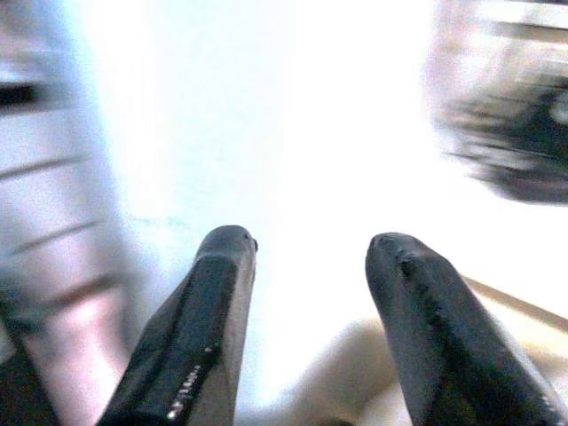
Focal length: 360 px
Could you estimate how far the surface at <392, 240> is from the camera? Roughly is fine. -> ~9 centimeters
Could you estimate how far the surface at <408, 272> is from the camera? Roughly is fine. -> ~7 centimeters
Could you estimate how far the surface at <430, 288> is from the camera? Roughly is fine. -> ~7 centimeters
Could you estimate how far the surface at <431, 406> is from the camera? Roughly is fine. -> ~7 centimeters
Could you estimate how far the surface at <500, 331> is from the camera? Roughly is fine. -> ~6 centimeters
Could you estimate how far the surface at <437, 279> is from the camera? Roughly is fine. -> ~7 centimeters
